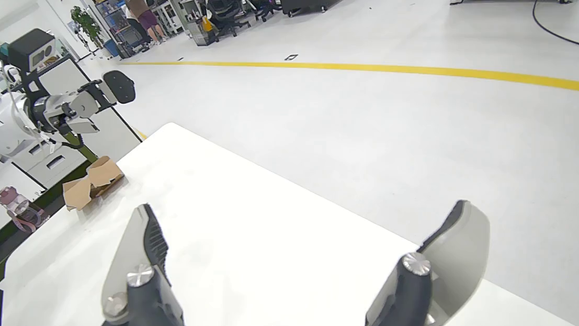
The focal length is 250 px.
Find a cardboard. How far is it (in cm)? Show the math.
Pixel: (105, 173)
Edges: (65, 201), (116, 165)
Apparent size = sqrt((116 - 65)**2 + (201 - 165)**2) = 62 px
True size ~ 14.2 cm
Distance = focal length * true size / apparent size = 250 * 14.2 / 62 = 57.3 cm
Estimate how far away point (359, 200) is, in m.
1.116
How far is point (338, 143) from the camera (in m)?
1.412
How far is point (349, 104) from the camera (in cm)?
163.1
